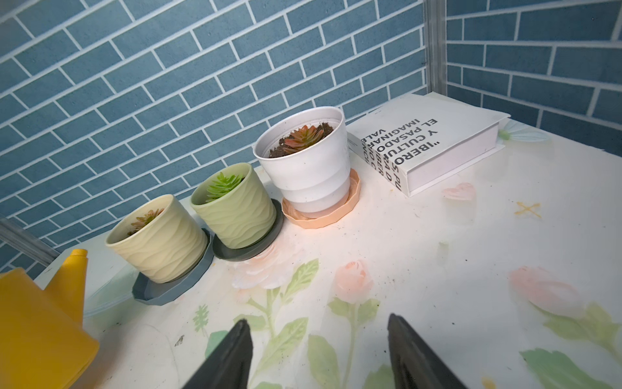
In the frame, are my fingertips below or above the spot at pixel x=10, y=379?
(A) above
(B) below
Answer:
(A) above
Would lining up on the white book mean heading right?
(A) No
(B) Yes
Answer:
(B) Yes
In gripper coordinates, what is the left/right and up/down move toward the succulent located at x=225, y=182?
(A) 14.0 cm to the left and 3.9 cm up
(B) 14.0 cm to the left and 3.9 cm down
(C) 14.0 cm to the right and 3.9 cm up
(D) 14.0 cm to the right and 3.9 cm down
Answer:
(B) 14.0 cm to the left and 3.9 cm down
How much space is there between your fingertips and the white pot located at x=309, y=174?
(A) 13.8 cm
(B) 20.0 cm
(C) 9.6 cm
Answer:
(B) 20.0 cm
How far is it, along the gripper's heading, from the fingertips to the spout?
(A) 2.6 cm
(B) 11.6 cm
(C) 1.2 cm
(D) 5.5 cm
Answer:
(B) 11.6 cm
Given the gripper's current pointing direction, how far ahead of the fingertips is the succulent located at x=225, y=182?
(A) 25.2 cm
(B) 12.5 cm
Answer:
(A) 25.2 cm
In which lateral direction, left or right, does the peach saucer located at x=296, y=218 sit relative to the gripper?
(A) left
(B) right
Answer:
(A) left
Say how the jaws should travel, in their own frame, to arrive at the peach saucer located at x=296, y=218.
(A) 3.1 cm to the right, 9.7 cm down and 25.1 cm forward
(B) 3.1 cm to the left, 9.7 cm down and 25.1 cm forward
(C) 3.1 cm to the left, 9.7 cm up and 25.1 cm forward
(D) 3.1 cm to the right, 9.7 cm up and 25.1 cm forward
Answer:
(B) 3.1 cm to the left, 9.7 cm down and 25.1 cm forward
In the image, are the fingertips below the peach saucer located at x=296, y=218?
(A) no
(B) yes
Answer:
(B) yes
